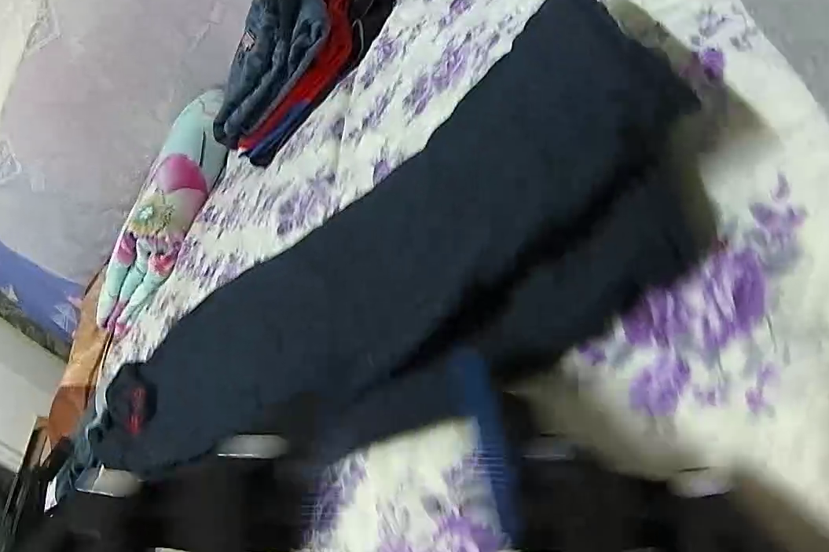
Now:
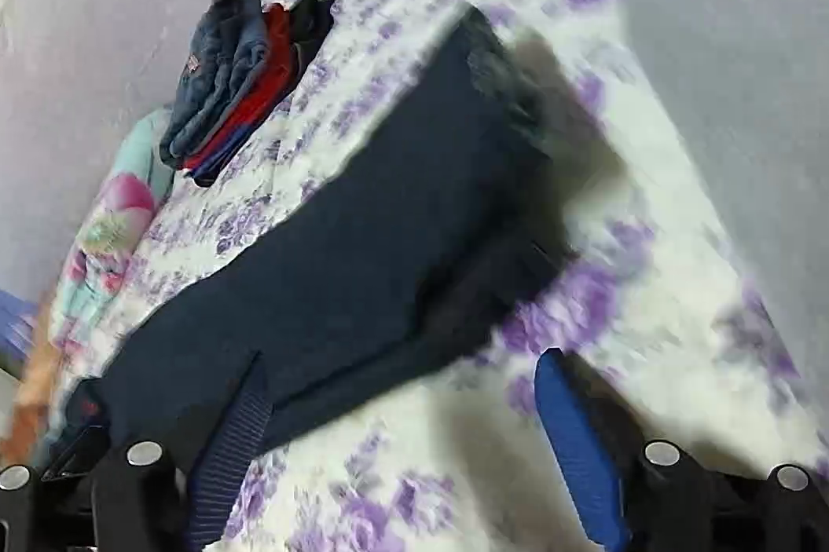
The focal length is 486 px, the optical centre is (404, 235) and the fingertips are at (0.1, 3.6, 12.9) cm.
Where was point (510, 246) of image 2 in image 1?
[637, 226]
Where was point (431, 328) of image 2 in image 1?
[540, 316]
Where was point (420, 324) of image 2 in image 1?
[529, 310]
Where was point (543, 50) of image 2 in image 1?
[646, 22]
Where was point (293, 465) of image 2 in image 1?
[374, 471]
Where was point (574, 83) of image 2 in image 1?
[688, 56]
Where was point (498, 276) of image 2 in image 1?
[628, 259]
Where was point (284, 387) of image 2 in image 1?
[358, 376]
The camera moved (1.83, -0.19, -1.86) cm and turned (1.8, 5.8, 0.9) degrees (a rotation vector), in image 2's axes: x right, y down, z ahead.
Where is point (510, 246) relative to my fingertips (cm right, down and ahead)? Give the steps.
Same point in image 1: (637, 226)
Lens distortion: too large to triangulate
Depth: about 12.7 cm
Right of the camera = (x - centre x) * depth / focal length = (510 - 404) * 12.7 / 486 = 2.8 cm
Down from the camera = (y - centre y) * depth / focal length = (246 - 235) * 12.7 / 486 = 0.3 cm
From the fingertips = (right, down, depth) - fingertips = (2.8, 0.3, 12.7) - (0.1, 3.6, 12.9) = (2.7, -3.3, -0.2) cm
Would the fingertips close on that exact spot? no
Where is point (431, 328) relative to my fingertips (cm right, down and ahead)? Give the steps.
Same point in image 1: (540, 316)
Lens distortion: too large to triangulate
Depth: about 14.2 cm
Right of the camera = (x - centre x) * depth / focal length = (431 - 404) * 14.2 / 486 = 0.8 cm
Down from the camera = (y - centre y) * depth / focal length = (328 - 235) * 14.2 / 486 = 2.7 cm
From the fingertips = (right, down, depth) - fingertips = (0.8, 2.7, 14.2) - (0.1, 3.6, 12.9) = (0.7, -0.9, 1.3) cm
Would the fingertips close on that exact spot? maybe
